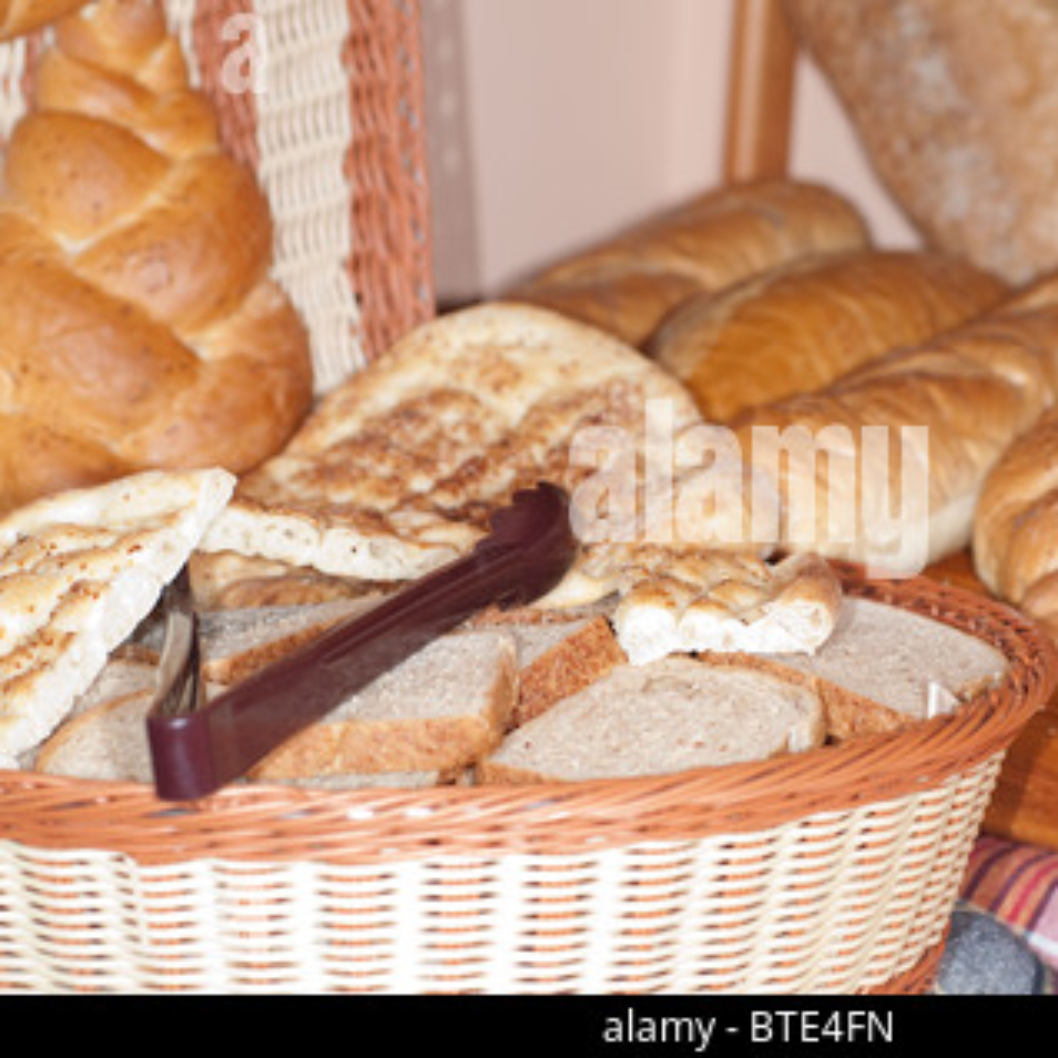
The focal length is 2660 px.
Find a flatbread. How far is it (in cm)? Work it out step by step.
Position in the image: (444, 444)
Opposite edges: (204, 550), (637, 351)
Size in pixels = sqrt((637 - 204)**2 + (550 - 351)**2) = 477 px
Actual size ~ 21.2 cm
Distance from the camera = focal length * actual size / size in pixels = 2660 * 21.2 / 477 = 118.2 cm
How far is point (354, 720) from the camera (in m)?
0.959
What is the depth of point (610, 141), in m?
1.631
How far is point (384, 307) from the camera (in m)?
1.264
